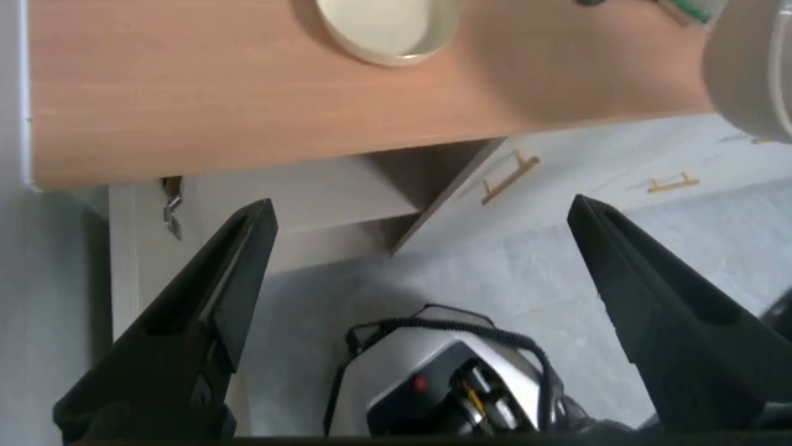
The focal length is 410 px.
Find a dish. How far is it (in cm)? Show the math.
Position in the image: (386, 25)
Opposite edges: (329, 33), (452, 33)
Apparent size = 452 - 329 = 123 px
Physical size ≈ 11.7 cm
Distance = focal length · physical size / apparent size = 410 · 11.7 / 123 = 39.0 cm
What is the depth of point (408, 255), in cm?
117.8
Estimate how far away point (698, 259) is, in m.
1.46
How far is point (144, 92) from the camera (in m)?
0.33
